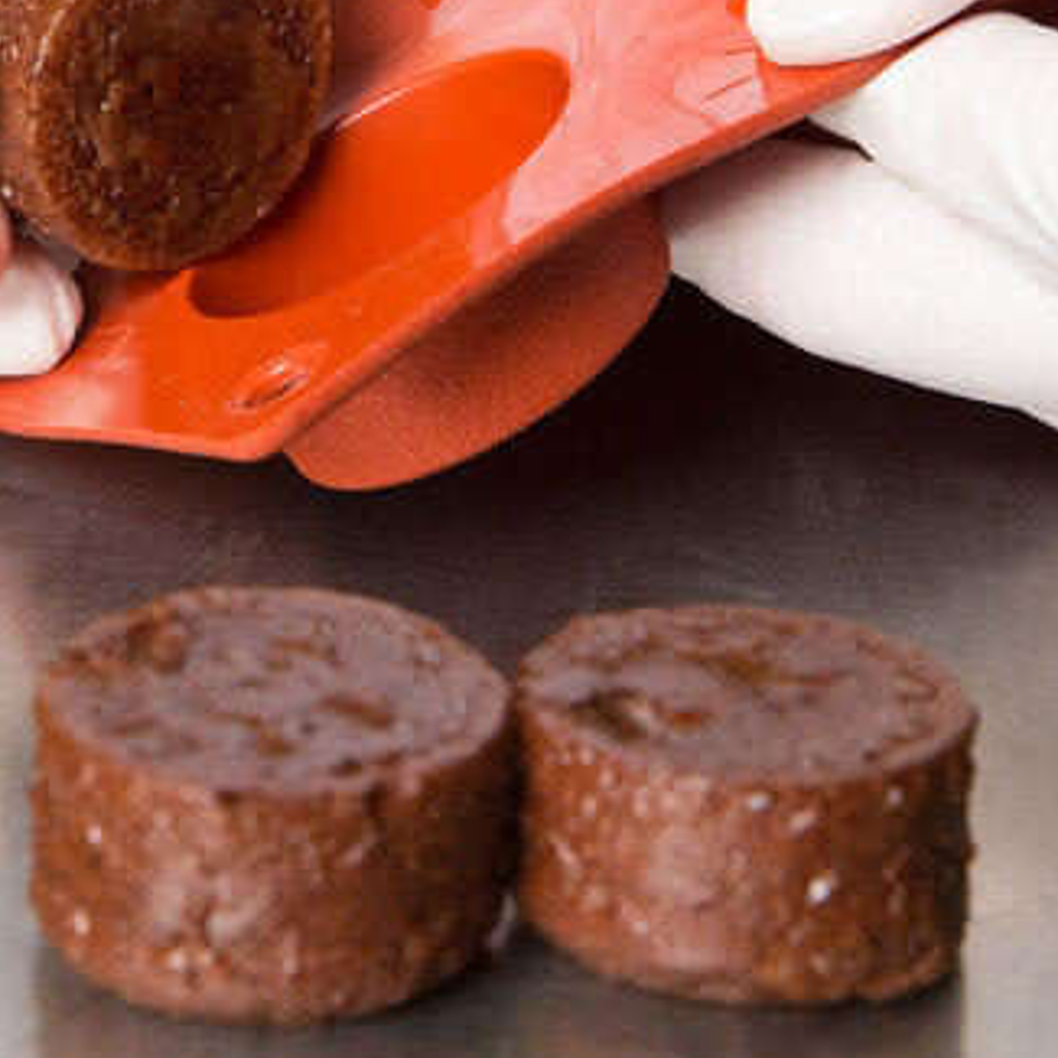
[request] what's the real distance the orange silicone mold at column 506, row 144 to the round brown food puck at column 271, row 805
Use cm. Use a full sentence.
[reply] A straight line from the orange silicone mold at column 506, row 144 to the round brown food puck at column 271, row 805 would be 12.6 centimetres long.
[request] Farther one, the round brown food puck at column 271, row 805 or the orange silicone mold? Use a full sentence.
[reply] Of the round brown food puck at column 271, row 805 and the orange silicone mold, the camera is farther from the orange silicone mold.
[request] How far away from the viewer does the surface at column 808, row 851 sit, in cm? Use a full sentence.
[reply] The surface at column 808, row 851 sits 33.8 centimetres from the camera.
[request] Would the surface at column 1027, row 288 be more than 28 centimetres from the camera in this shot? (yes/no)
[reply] yes
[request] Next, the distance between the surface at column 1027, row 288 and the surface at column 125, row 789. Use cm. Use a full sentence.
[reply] The segment joining the surface at column 1027, row 288 and the surface at column 125, row 789 has a length of 13.7 centimetres.
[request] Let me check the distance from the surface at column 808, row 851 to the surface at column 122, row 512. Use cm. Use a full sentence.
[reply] The estimated distance from the surface at column 122, row 512 to the surface at column 808, row 851 is 10.8 centimetres.
